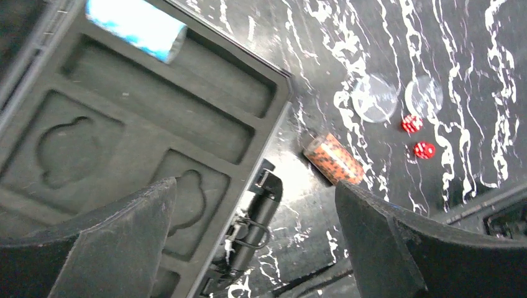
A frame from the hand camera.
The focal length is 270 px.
Q: The red die at column 412, row 121 — depth?
A) 0.68 m
B) 0.37 m
A: B)
Q: In which lateral direction, left or right, does the red die at column 412, row 121 sit relative to the gripper?
A) right
B) left
A: A)
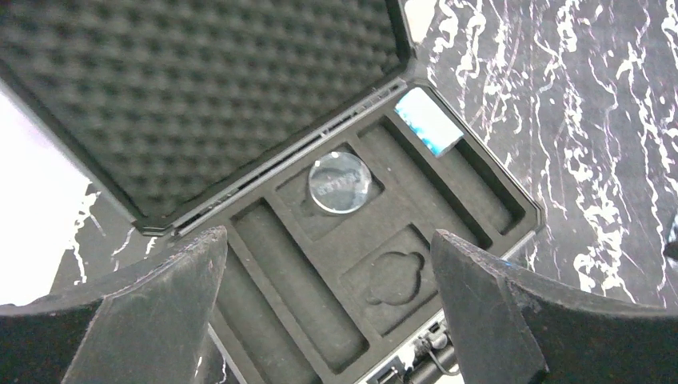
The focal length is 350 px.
Q: The black case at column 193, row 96 — depth?
A) 0.59 m
B) 0.31 m
C) 0.16 m
D) 0.08 m
A: B)
Q: In which lateral direction, left or right, does the black case sit relative to the gripper?
A) left
B) right
A: A)
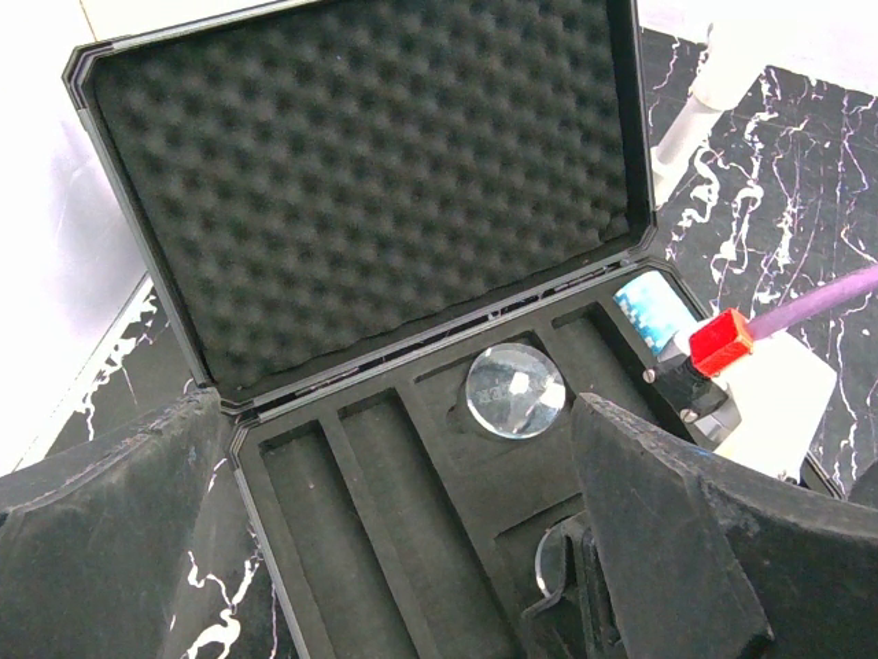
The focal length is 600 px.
Q: The foam-lined lid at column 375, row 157 — depth?
A) 2.63 m
B) 0.36 m
C) 0.70 m
D) 1.36 m
A: B)
Q: In which lateral direction, left or right, does the foam-lined lid sit relative to the gripper?
A) left
B) right
A: A)
